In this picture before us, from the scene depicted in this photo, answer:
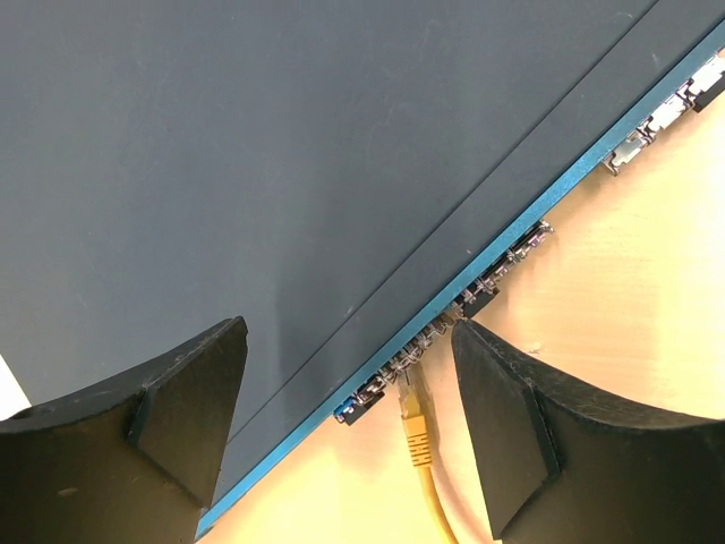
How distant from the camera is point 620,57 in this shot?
120mm

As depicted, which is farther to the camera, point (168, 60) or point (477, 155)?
point (168, 60)

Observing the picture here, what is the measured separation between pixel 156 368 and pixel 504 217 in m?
0.10

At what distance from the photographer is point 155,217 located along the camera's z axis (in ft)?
0.64

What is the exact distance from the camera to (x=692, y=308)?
154mm

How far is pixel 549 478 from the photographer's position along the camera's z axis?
7.4 cm

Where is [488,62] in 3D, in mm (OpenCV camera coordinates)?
(37, -65, 134)

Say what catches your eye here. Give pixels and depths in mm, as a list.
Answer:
- yellow plug (415, 425): 185 mm
- switch (283, 147): 165 mm

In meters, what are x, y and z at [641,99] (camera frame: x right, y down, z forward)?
(0.075, -0.049, 0.119)

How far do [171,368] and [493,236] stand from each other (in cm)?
9.8

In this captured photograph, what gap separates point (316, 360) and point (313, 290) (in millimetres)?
26

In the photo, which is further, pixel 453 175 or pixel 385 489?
pixel 385 489

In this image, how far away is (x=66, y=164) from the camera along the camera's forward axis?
21.5cm

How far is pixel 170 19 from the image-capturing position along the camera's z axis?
18.2 centimetres

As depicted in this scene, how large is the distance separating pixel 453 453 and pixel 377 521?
0.05m

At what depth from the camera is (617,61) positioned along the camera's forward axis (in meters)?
0.12

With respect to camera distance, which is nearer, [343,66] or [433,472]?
[343,66]

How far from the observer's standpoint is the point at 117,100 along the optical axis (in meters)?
0.20
